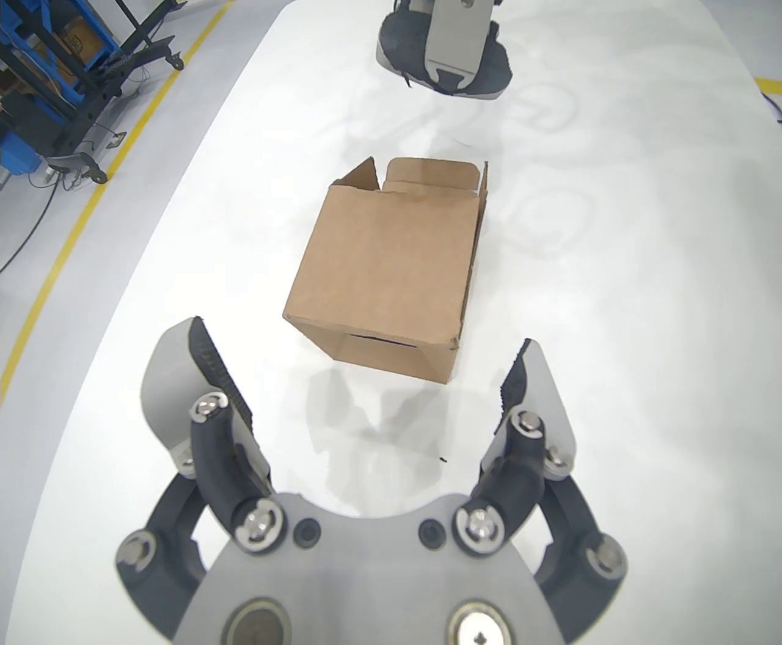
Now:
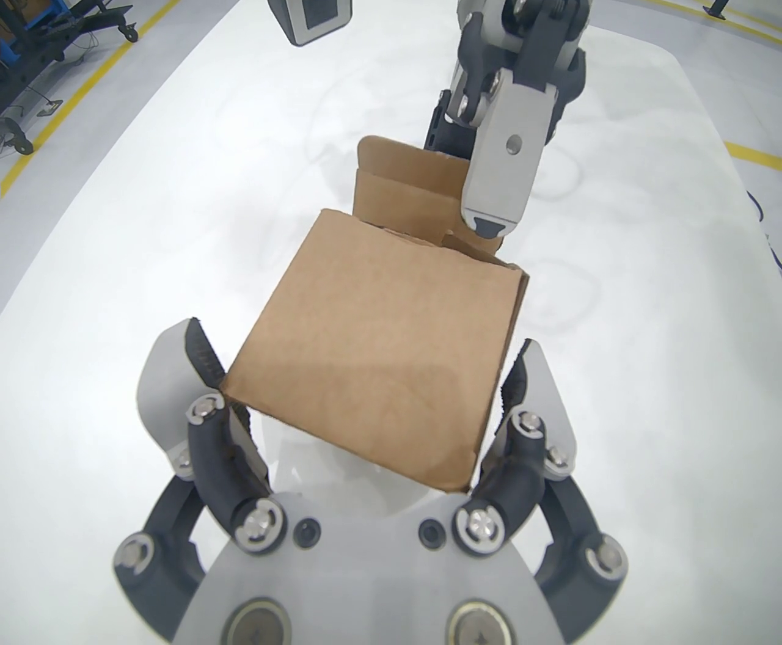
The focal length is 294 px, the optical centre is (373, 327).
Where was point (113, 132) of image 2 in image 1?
[174, 155]
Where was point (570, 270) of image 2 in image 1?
[572, 205]
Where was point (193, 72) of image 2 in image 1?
[240, 89]
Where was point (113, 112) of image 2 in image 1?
[171, 137]
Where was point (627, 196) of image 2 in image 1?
[633, 134]
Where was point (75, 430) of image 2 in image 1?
hidden
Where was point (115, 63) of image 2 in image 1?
[167, 92]
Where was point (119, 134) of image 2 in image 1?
[179, 156]
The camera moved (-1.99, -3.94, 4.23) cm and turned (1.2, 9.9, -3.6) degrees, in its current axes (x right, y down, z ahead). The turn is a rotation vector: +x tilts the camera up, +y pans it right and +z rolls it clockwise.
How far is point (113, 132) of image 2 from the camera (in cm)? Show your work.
Same point in image 1: (174, 155)
Lens distortion: too large to triangulate
Estimated depth: about 118.8 cm
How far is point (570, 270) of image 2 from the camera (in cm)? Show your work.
Same point in image 1: (572, 205)
Lens distortion: too large to triangulate
Estimated depth: about 19.9 cm
